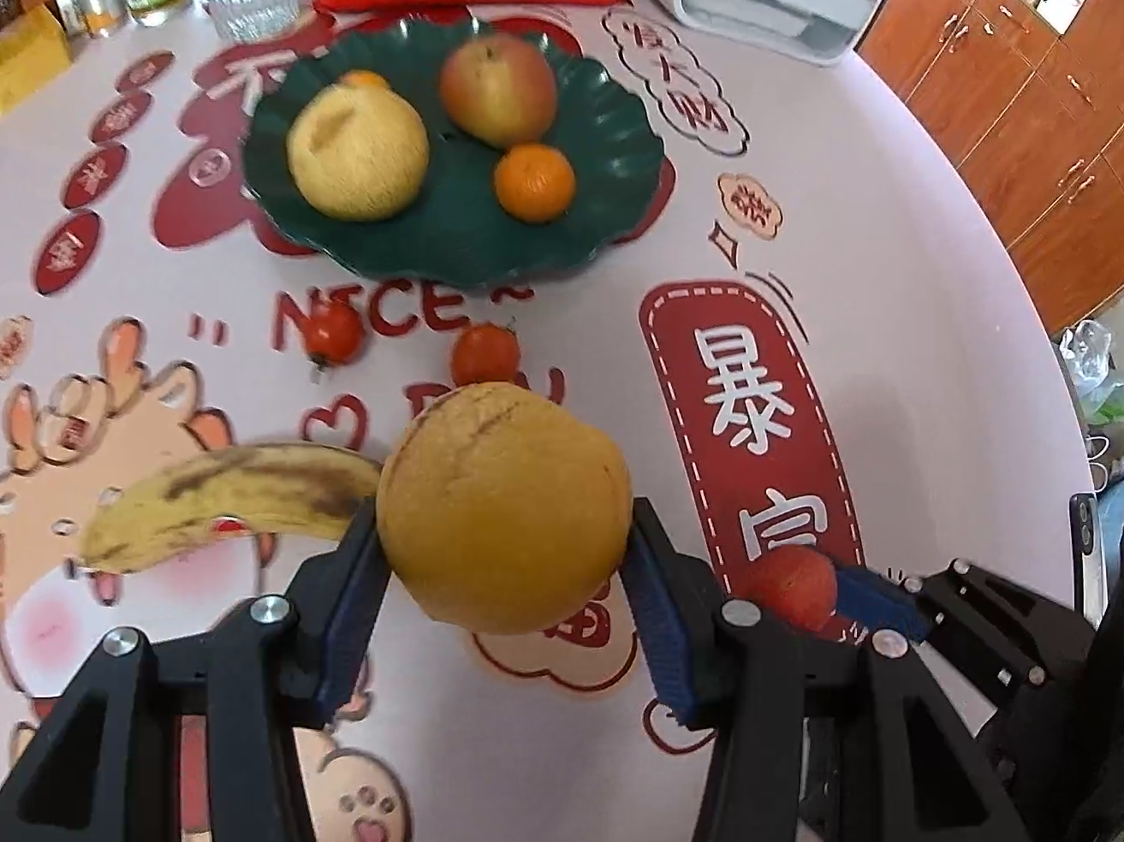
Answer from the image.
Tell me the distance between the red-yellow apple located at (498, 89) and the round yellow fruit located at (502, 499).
Just about 0.224 meters.
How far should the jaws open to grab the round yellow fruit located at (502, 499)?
Maybe 0.051 meters.
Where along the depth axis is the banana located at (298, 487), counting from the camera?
Estimated at 0.169 meters.
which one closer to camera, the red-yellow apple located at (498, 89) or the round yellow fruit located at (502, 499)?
The round yellow fruit is the nearer one.
